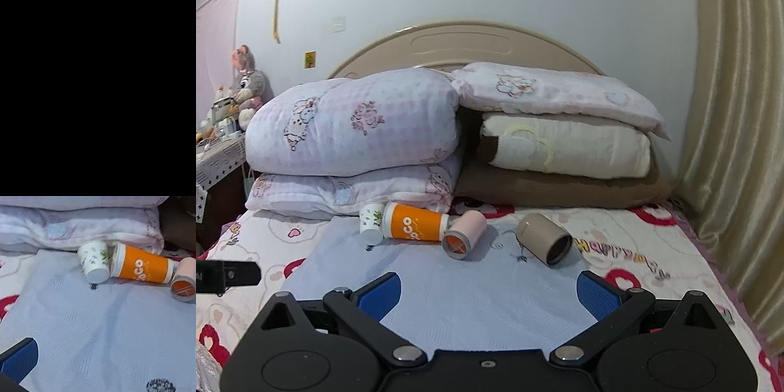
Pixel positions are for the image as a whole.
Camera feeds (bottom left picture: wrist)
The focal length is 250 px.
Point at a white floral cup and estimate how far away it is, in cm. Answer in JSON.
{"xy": [93, 263], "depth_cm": 53.4}
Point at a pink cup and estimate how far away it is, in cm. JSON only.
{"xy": [185, 277], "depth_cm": 52.7}
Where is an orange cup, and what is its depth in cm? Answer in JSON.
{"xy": [142, 269], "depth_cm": 54.3}
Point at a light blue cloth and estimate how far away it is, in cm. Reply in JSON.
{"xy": [121, 330], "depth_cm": 46.6}
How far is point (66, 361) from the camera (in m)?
0.397
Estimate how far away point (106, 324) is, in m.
0.470
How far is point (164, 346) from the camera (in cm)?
44.8
